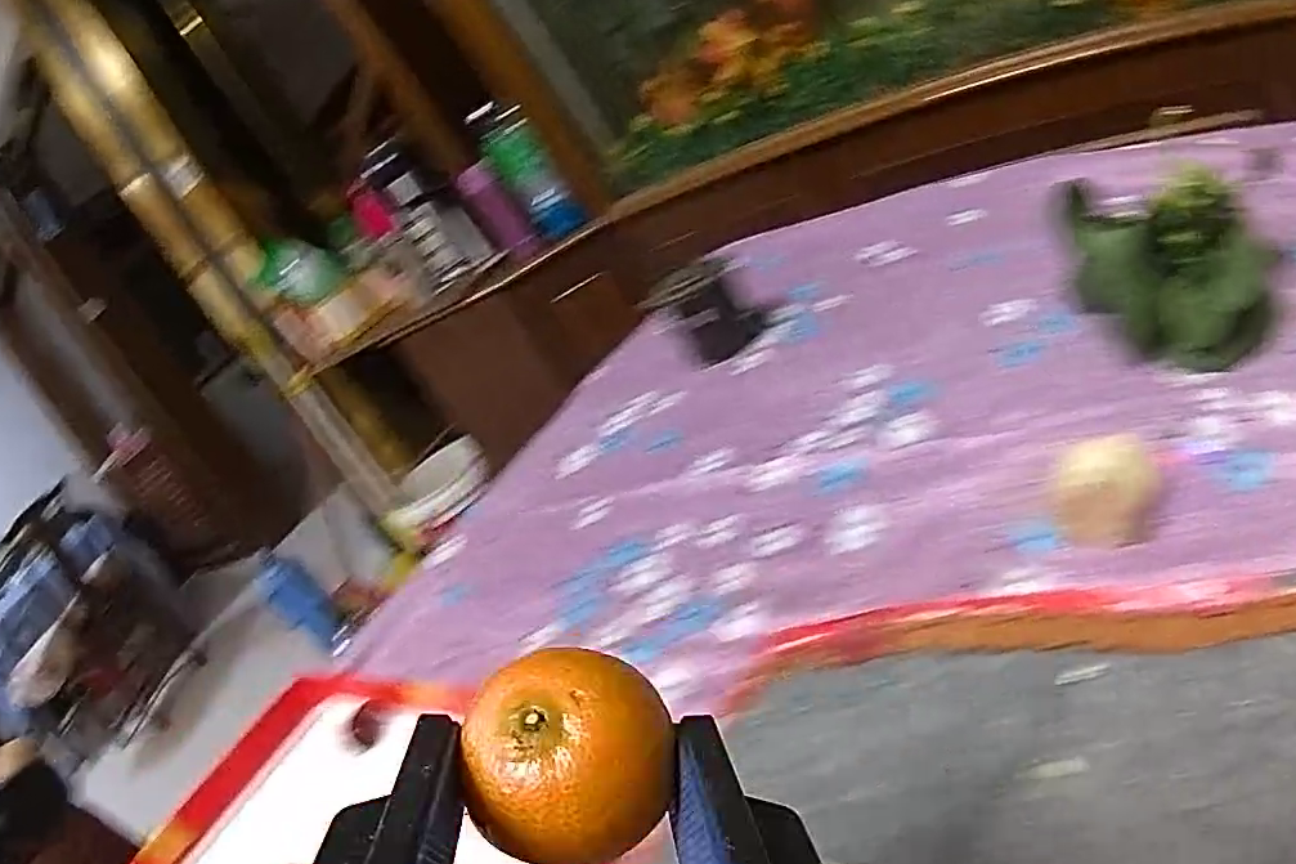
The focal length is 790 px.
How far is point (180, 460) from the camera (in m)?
3.791
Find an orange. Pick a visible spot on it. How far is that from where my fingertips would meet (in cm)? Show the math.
Where the fingertips would meet: pixel (566, 750), depth ≈ 12.9 cm
Orange: pixel (564, 737), depth ≈ 10.6 cm
Ahead = object depth − fingertip depth = 10.6 − 12.9 = -2.3 cm
Right of the fingertips ≈ 0.0 cm
Down from the fingertips ≈ -0.9 cm
Distance = √(ahead² + right² + down²) = √((-2.3)² + 0.0² + (-0.9)²) = 2.5 cm
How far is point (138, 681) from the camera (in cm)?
311.1
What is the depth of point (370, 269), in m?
2.096
